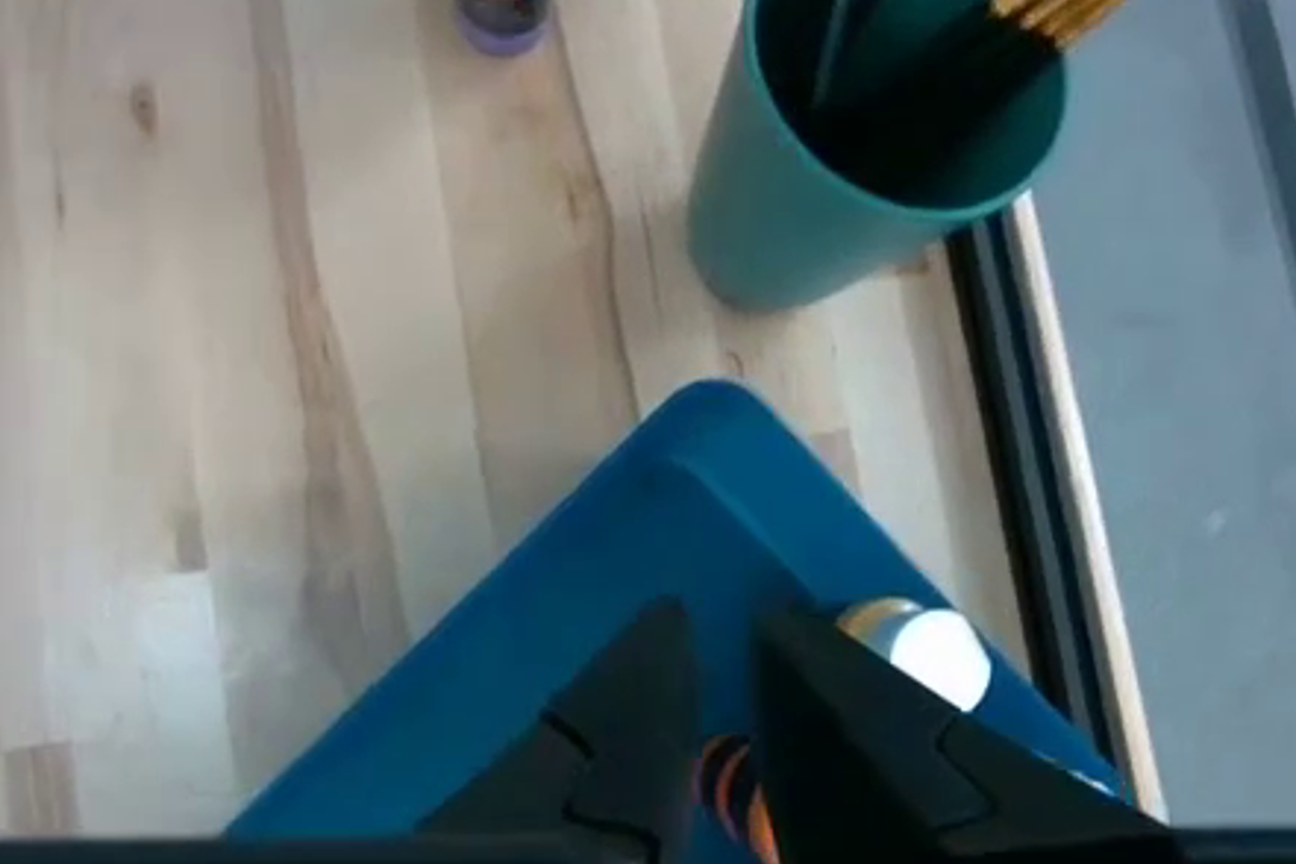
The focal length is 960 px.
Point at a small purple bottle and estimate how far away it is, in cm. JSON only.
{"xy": [501, 4], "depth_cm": 31.1}
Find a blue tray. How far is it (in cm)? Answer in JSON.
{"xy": [709, 518], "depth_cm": 33.0}
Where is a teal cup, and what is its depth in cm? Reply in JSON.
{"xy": [794, 233], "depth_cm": 25.6}
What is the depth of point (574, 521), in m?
0.320
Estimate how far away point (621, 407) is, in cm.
33.1
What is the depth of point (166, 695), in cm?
29.1
